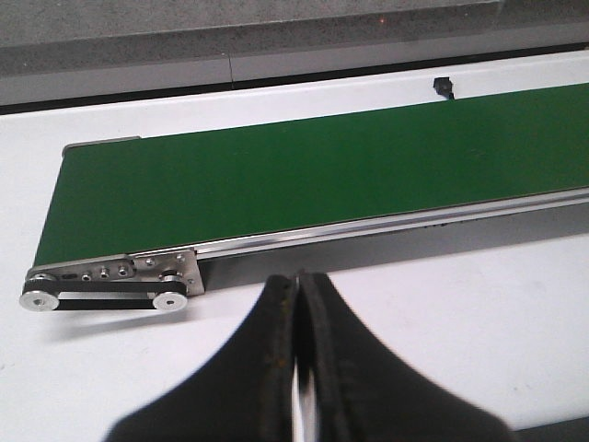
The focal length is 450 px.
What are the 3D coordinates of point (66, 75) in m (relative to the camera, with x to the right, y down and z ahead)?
(-0.304, -0.167, 0.605)

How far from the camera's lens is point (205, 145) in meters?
0.46

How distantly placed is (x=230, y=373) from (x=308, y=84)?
0.61 m

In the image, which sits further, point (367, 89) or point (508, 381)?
point (367, 89)

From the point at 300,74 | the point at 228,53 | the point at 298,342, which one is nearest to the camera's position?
the point at 298,342

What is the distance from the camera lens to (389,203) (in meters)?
0.40

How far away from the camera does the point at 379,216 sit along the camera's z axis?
388mm

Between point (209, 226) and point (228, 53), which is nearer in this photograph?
point (209, 226)

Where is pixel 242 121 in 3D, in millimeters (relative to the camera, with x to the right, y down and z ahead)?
(-70, -106, 600)

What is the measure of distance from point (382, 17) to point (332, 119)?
0.675 ft

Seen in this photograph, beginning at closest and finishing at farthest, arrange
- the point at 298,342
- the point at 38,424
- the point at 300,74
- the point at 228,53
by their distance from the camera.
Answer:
the point at 298,342 → the point at 38,424 → the point at 228,53 → the point at 300,74

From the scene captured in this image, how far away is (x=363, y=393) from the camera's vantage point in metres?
0.07

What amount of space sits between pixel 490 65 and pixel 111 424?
648 mm

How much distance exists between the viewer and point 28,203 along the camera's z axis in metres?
0.51

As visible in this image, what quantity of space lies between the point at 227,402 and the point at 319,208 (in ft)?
1.10

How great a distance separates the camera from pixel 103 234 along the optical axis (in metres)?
0.38

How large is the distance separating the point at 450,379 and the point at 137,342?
0.855ft

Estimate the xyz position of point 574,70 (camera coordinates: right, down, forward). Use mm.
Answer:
(401, -187, 654)

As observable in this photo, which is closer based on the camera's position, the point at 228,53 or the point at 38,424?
the point at 38,424

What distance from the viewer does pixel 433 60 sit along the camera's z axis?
66.7 cm

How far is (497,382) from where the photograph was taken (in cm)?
35.6

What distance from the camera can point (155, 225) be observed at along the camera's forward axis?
0.39 meters

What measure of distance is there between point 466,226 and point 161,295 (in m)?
0.30
